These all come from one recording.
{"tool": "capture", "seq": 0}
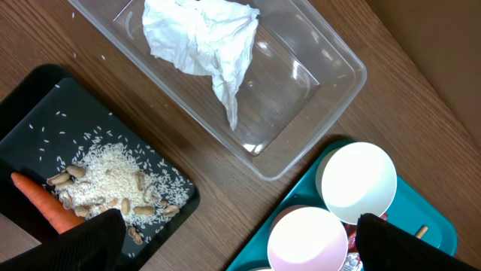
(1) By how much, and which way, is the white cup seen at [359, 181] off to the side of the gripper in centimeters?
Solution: 18.0 centimetres right
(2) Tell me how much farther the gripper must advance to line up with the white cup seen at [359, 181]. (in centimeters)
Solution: roughly 23.4 centimetres
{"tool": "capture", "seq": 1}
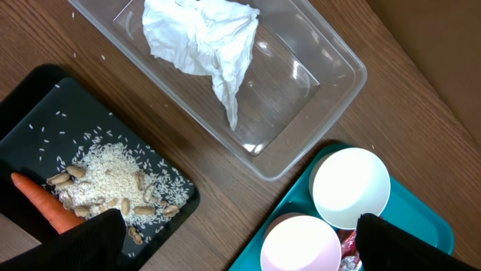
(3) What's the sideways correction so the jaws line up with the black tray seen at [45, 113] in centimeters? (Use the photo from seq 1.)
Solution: 27.5 centimetres left
